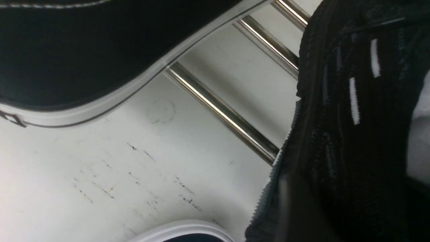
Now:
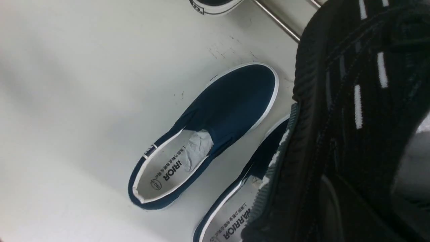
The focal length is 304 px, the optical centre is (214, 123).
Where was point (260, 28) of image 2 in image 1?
[193, 124]
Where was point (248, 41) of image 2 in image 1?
[168, 154]
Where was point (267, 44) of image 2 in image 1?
[210, 159]
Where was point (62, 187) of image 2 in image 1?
out of view
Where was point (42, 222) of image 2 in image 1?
out of view
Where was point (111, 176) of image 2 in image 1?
out of view
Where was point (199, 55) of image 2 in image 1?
[40, 204]
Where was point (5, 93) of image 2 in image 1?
out of view
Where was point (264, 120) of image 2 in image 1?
out of view
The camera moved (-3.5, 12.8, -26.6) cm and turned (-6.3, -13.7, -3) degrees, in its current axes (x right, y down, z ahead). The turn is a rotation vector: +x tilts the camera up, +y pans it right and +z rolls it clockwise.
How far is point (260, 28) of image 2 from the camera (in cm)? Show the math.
Same point in image 1: (193, 124)
Lens distortion: small
Corrected for the turn = (193, 124) rotated by (6.3, 13.7, 3) degrees = (267, 91)
Shift in y = 91 − 28 = 63 px
Pixels from centre = 91 − 123 = -32 px
Depth = (focal length × move down − pixels from centre × move ahead) ÷ shift = (304 × 12.8 − (-32) × (-26.6)) ÷ 63 = (3891.2 − 851.2) ÷ 63 = 3040 ÷ 63 = 48.3 cm
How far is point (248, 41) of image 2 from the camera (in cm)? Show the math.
Same point in image 1: (168, 154)
Lens distortion: small
Corrected for the turn = (168, 154) rotated by (6.3, 13.7, 3) degrees = (241, 120)
Shift in y = 120 − 41 = 79 px
Pixels from centre = 120 − 123 = -3 px
Depth = (focal length × move down − pixels from centre × move ahead) ÷ shift = (304 × 12.8 − (-3) × (-26.6)) ÷ 79 = (3891.2 − 79.8) ÷ 79 = 3811.4 ÷ 79 = 48.2 cm
